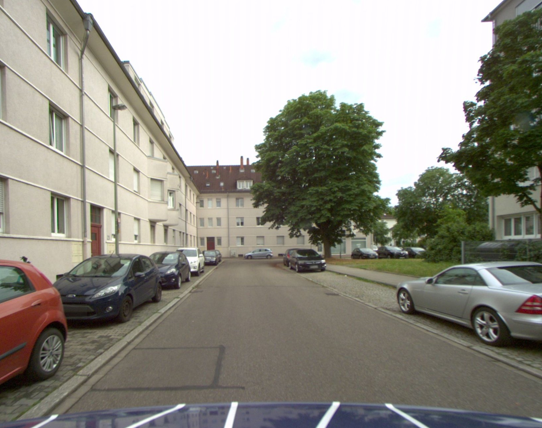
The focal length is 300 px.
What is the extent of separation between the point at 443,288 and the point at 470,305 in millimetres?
1022

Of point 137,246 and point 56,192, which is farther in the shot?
point 137,246

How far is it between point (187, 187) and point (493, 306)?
35.5 metres

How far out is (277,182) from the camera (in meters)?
33.9

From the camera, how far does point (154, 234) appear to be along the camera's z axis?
21424 mm

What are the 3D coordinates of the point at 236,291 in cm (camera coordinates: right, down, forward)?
(-138, 300, 1140)

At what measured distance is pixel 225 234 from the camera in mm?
46528

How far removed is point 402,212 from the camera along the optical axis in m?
55.4

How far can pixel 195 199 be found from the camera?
4341cm

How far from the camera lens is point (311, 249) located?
47.8 meters

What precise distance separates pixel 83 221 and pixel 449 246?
68.7 ft

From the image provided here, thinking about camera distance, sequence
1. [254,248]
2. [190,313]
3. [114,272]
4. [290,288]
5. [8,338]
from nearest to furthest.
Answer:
1. [8,338]
2. [190,313]
3. [114,272]
4. [290,288]
5. [254,248]

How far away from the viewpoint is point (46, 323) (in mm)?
3140

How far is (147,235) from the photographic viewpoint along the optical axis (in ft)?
63.5

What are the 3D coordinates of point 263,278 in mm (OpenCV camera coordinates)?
(-466, 3566, 16404)

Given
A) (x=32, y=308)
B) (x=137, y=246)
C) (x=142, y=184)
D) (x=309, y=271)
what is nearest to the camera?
(x=32, y=308)

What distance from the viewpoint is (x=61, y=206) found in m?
10.3

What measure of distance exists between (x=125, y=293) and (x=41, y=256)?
4826mm

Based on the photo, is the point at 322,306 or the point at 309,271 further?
the point at 309,271

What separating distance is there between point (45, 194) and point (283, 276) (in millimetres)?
12961

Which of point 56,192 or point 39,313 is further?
point 56,192

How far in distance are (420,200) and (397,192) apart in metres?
8.19

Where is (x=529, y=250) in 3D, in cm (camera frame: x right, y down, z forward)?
(731, 111, 950)
